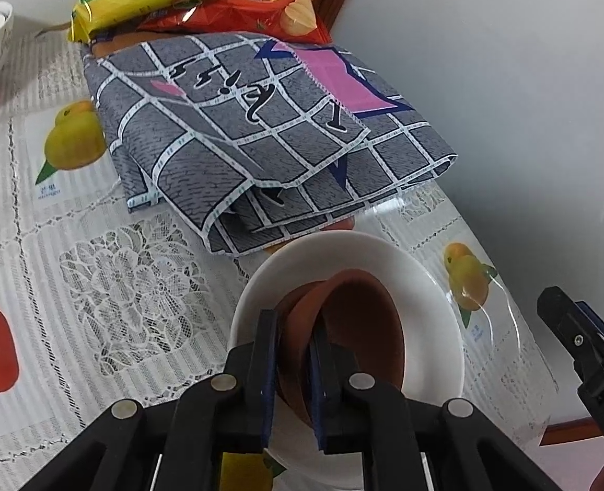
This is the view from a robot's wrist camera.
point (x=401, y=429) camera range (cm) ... 6.0
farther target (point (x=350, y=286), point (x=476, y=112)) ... point (x=476, y=112)
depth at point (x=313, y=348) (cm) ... 9.6
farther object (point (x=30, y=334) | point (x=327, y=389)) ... point (x=30, y=334)
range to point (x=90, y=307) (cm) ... 14.6
